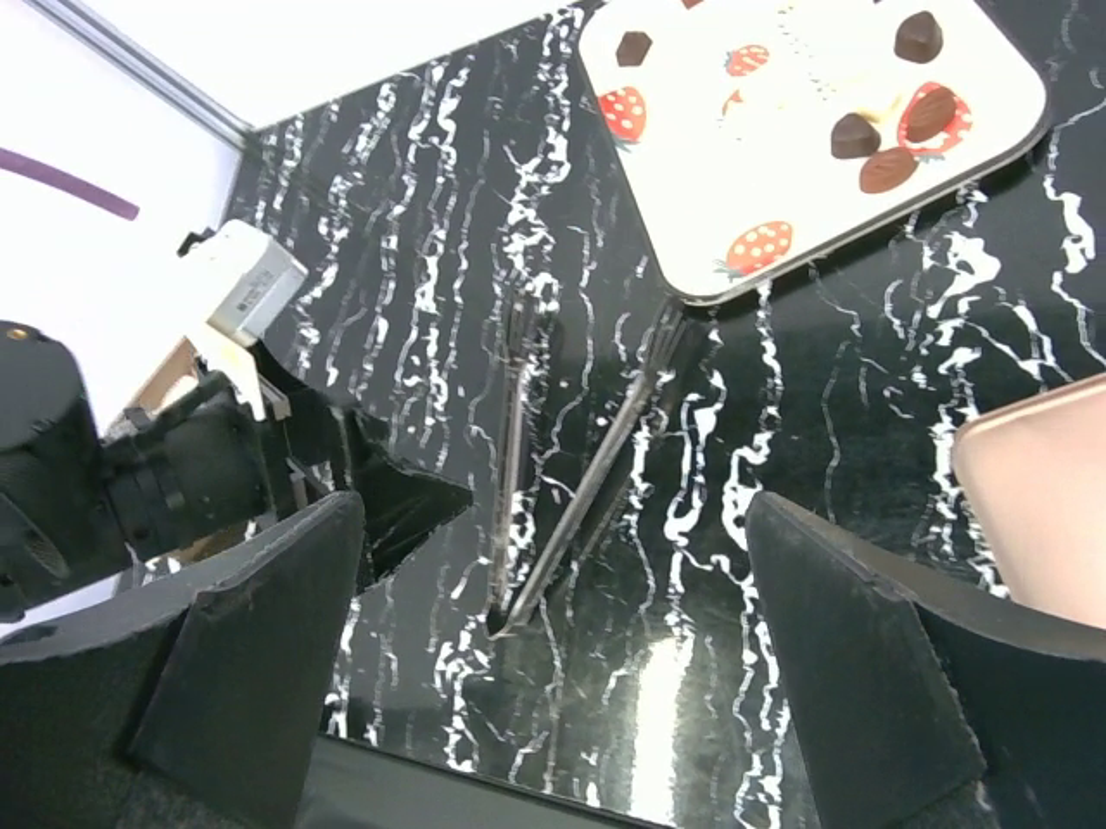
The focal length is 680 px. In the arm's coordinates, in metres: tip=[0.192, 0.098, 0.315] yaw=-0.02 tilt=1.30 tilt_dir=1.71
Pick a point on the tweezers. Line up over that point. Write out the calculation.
Tweezers: at (512, 612)
Going straight down, the gripper lands at: (820, 623)
Error right in the image ≈ -0.214 m
Error up in the image ≈ 0.020 m
Image right, in the arm's axes = (cos(yaw), sin(yaw)) = (cos(-0.02), sin(-0.02)) = (1.000, -0.020)
Image up, in the arm's axes = (-sin(yaw), cos(yaw)) = (0.020, 1.000)
Move = error right × image right + error up × image up = -0.214 × (1.000, -0.020) + 0.020 × (0.020, 1.000) = (-0.214, 0.024) m
Target = tip + move = (0.192, 0.098) + (-0.214, 0.024) = (-0.022, 0.122) m
Length of the move = √((-0.214)² + 0.024²) = 0.215 m
Already lined up (within 0.02 m)? 0.215 ≥ 0.02, so no
